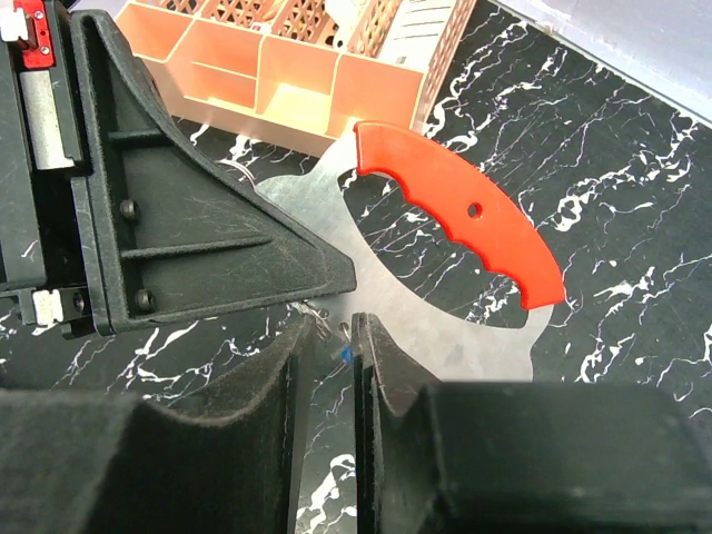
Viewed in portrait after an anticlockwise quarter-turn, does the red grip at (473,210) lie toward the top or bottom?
top
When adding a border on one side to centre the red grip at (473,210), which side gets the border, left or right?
right
